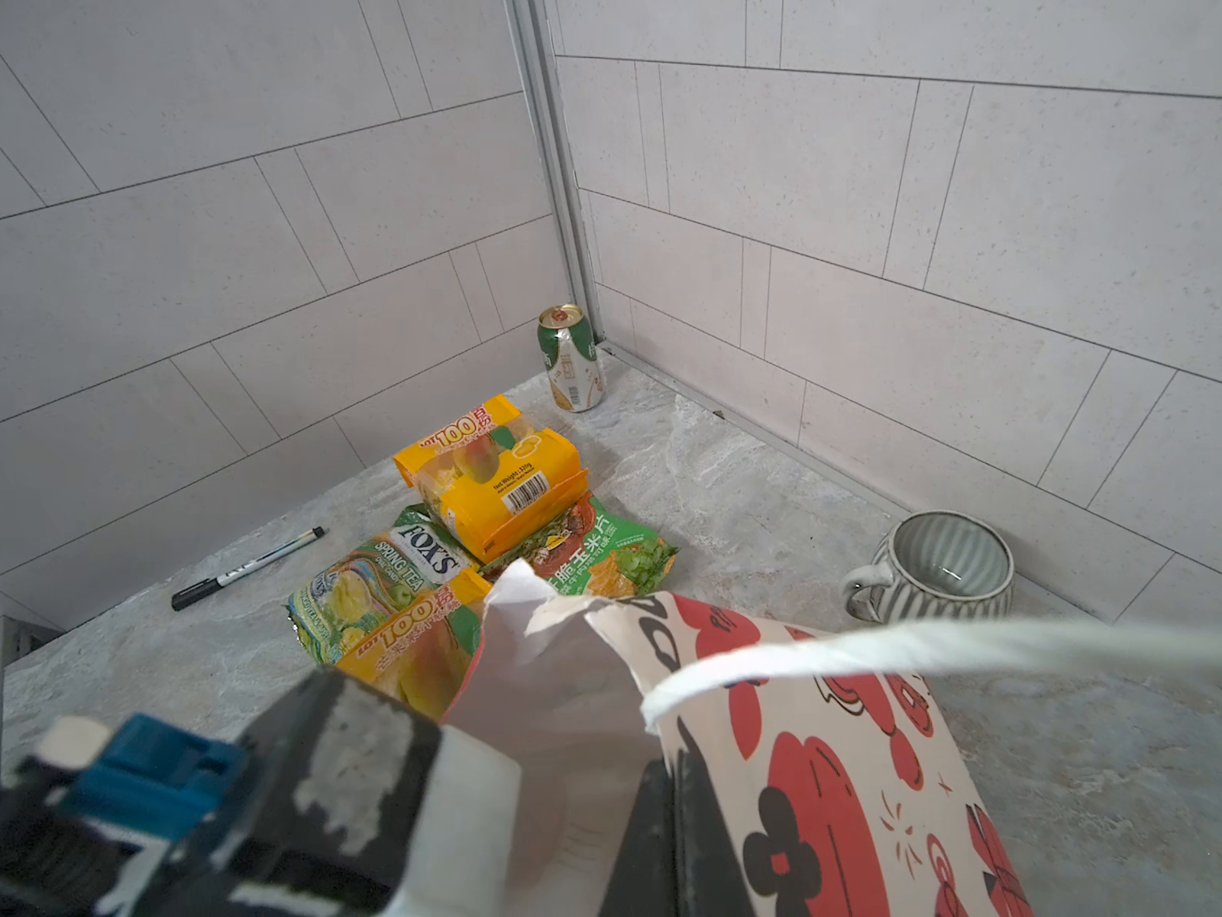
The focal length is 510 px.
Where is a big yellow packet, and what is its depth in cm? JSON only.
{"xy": [493, 472], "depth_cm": 50.0}
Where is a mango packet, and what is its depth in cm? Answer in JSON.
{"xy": [386, 616], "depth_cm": 44.0}
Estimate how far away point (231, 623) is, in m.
0.500
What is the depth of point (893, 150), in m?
0.391
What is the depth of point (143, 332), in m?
0.506
